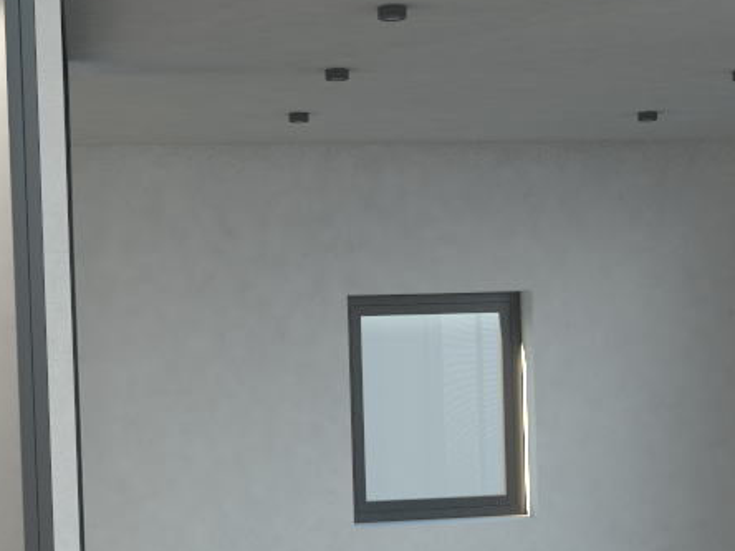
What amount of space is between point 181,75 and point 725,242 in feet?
10.8

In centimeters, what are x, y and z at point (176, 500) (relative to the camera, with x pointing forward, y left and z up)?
(668, 88, -103)

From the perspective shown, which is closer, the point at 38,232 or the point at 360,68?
the point at 38,232

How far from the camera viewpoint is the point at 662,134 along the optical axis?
695cm

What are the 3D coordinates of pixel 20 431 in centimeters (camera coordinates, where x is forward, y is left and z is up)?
(293, 70, -31)

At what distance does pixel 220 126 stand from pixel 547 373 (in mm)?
2006

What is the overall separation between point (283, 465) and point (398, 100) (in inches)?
76.8

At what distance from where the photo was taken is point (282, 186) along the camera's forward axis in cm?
685

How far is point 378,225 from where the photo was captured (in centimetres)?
693

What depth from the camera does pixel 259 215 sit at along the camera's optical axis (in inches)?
269

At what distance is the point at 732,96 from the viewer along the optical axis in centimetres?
591

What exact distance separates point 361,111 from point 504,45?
51.8 inches

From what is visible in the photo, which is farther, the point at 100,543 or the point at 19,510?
the point at 100,543

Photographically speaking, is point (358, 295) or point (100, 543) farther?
point (358, 295)

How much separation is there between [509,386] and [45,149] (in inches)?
178

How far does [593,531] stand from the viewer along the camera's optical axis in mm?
7046

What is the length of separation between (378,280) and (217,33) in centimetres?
264

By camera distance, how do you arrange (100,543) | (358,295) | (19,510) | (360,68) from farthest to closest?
1. (358,295)
2. (100,543)
3. (360,68)
4. (19,510)

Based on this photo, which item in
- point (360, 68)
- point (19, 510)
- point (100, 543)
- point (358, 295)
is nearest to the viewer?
point (19, 510)

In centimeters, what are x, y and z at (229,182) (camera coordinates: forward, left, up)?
(681, 64, 42)

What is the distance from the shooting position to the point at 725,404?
7.21 metres

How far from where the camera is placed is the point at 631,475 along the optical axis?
23.3 feet

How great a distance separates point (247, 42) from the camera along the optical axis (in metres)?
4.56
